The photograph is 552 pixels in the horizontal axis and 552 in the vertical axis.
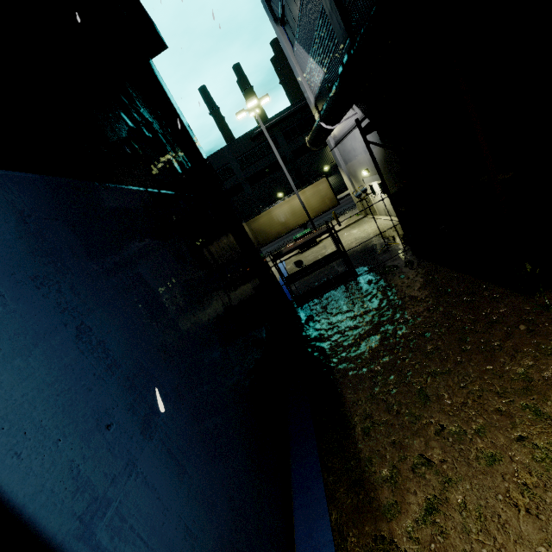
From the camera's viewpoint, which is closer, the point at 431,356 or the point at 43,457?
the point at 43,457

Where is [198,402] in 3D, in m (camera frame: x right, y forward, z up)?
(-0.86, 3.08, -1.41)

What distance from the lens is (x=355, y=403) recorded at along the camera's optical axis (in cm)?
503

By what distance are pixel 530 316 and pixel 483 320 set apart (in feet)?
2.18

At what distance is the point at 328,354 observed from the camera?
682cm

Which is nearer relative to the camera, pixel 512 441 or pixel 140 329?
pixel 140 329

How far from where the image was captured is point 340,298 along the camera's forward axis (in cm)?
937

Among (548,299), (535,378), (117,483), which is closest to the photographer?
(117,483)

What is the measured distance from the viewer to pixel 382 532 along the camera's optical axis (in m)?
3.16

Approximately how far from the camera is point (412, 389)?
467cm

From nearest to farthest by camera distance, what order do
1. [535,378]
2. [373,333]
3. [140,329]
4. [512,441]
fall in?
[140,329] → [512,441] → [535,378] → [373,333]

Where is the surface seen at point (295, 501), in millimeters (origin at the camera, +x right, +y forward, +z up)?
(277, 3939, -3219)

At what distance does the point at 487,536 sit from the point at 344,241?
14.4 m

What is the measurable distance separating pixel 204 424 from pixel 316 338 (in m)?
5.20

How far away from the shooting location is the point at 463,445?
3.53 metres

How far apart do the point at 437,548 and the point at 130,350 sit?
3652mm

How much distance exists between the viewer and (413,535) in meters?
3.00

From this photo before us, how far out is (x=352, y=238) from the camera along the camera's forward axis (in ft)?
51.9

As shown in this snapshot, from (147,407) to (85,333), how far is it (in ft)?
2.64

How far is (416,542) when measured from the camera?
2.94 metres

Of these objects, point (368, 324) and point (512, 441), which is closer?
point (512, 441)

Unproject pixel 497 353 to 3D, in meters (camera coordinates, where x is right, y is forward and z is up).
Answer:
(3.58, 4.46, -1.25)

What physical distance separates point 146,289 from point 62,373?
4.79 feet
